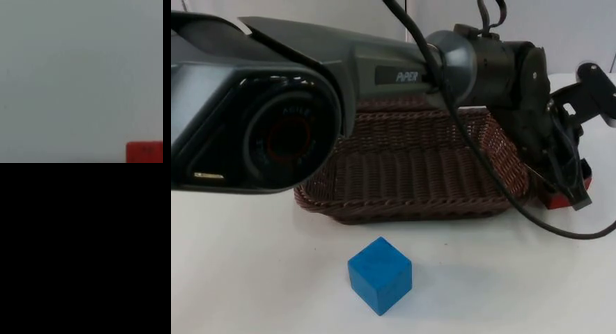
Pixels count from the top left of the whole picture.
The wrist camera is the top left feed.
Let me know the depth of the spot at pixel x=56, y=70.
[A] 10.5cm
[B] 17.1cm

B

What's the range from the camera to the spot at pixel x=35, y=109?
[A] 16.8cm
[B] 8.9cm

A

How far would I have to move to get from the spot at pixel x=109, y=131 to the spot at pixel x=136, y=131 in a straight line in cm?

1.0cm

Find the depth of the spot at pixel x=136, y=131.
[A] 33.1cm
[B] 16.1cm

B

